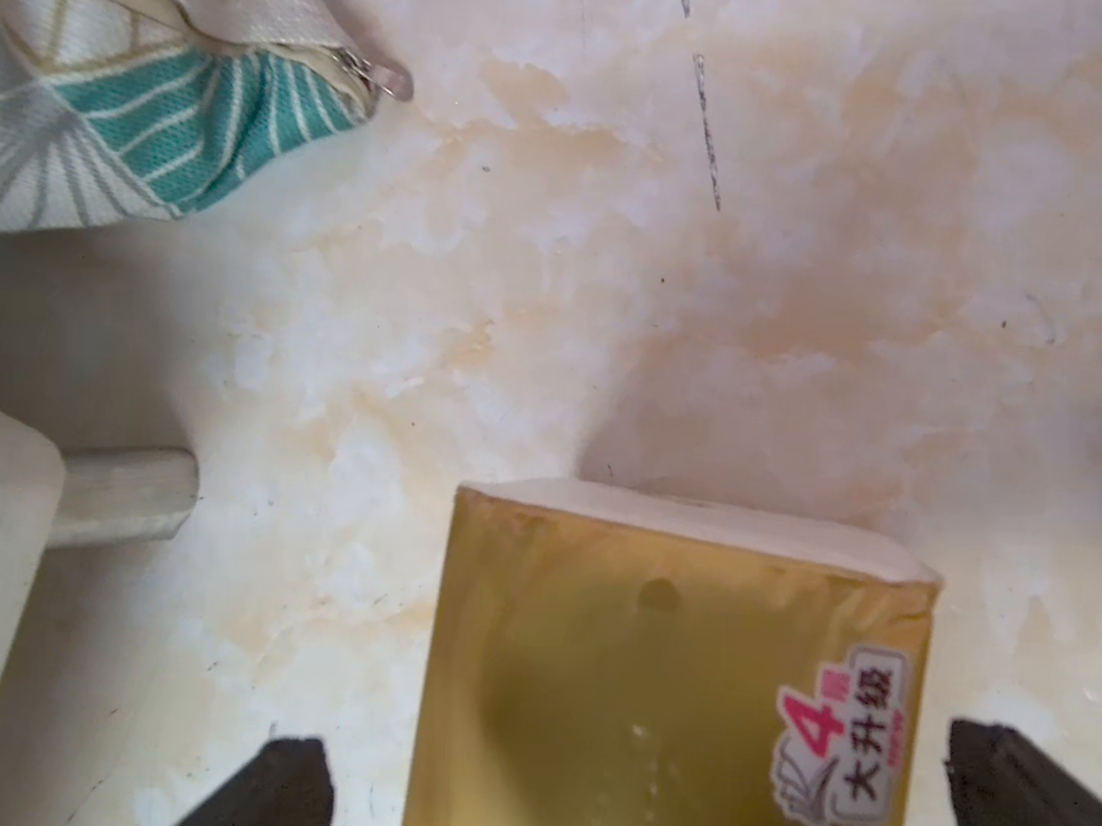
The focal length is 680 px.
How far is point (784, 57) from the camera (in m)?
0.189
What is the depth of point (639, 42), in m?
0.198
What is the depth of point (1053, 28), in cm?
17.6
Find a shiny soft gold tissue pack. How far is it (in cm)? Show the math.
Pixel: (672, 699)
Endpoints: (416, 741), (902, 812)
Span in pixels = √((902 - 416)² + (812 - 741)²) = 491 px
True span ≈ 7.9 cm
Distance from the camera = focal length · true span / span in pixels = 680 · 7.9 / 491 = 10.9 cm
